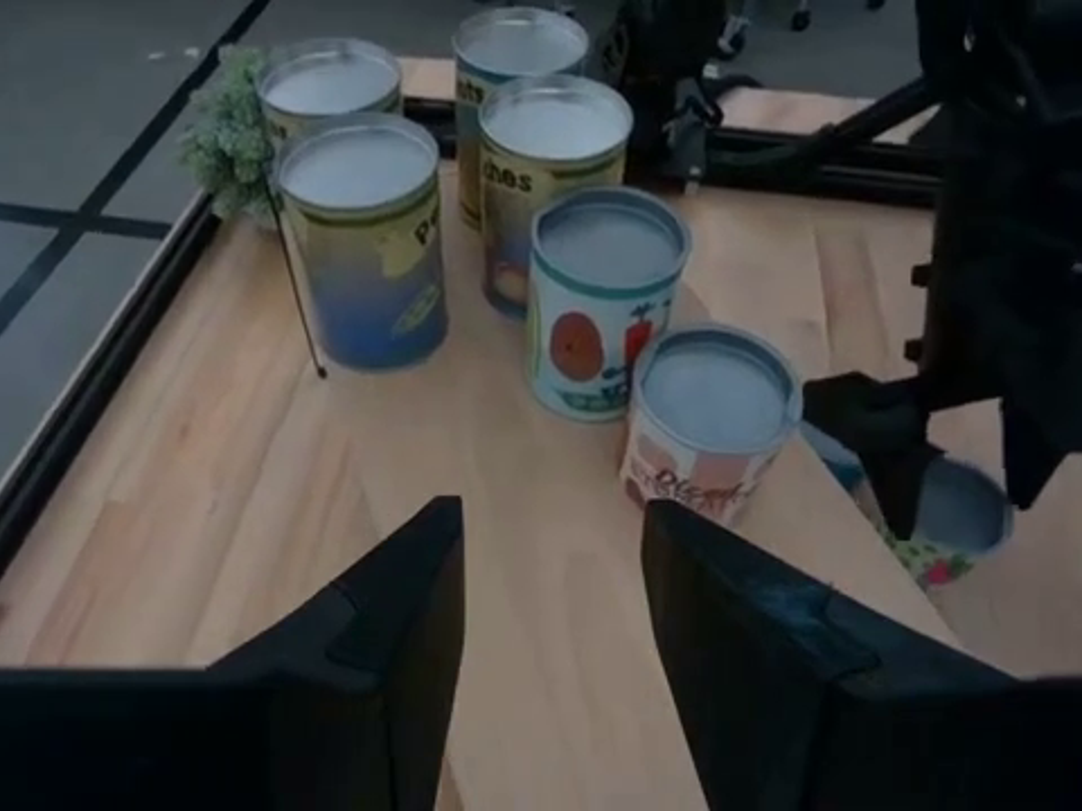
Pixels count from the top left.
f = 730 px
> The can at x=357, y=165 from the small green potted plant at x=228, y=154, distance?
30.7 cm
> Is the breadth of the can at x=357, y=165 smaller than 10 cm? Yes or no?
Yes
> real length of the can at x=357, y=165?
11.4 cm
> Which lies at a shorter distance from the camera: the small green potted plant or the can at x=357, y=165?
The can
